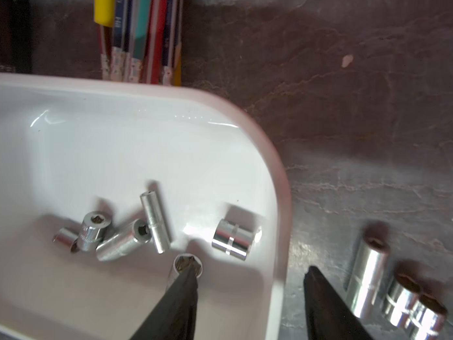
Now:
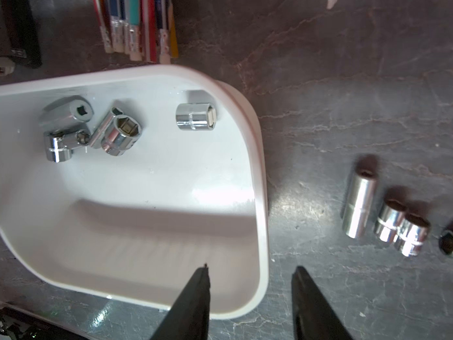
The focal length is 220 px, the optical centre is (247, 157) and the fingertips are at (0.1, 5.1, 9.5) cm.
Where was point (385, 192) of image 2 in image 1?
[396, 266]
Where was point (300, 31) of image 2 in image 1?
[312, 85]
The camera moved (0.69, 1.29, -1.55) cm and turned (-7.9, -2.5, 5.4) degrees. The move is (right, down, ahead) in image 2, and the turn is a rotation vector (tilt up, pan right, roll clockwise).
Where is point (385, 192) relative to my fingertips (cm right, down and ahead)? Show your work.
In image 1: (396, 266)
Lens distortion: small, but non-square pixels can throw off triangulation
Depth ~ 16.6 cm
Right of the camera ~ 10.5 cm
Down from the camera ~ 2.5 cm
Offset = (right, down, depth) - fingertips = (10.5, 2.5, 16.6) - (0.1, 5.1, 9.5) = (10.4, -2.6, 7.1) cm
Between the fingers? no
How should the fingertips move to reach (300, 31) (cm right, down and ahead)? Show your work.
In image 1: (312, 85)
Lens distortion: small
Corrected for the turn = (312, 85) rotated by (7.9, 2.5, -5.4) degrees = (318, 41)
Disparity in x = 318 - 300 = 18 px
Pixels from centre = 318 - 247 = 71 px
Depth = (focal length * move right - pixels from centre * move ahead) / disparity = (220 * 0.69 - 71 * (-1.55)) / 18 = (151.8 - (-110.05)) / 18 = 261.85 / 18 = 14.5 cm
Right of the camera ~ 3.6 cm
Down from the camera ~ -7.7 cm
Offset = (right, down, depth) - fingertips = (3.6, -7.7, 14.5) - (0.1, 5.1, 9.5) = (3.5, -12.8, 5.0) cm
Between the fingers? no
